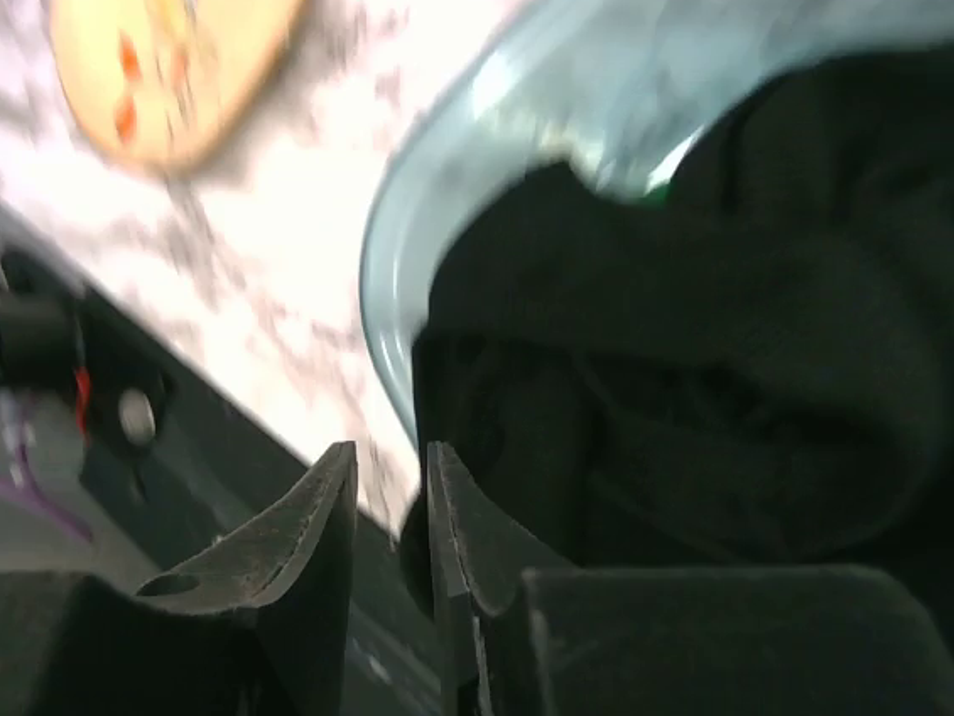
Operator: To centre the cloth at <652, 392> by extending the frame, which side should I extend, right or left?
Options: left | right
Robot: right
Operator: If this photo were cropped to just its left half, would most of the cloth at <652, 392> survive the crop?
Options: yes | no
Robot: no
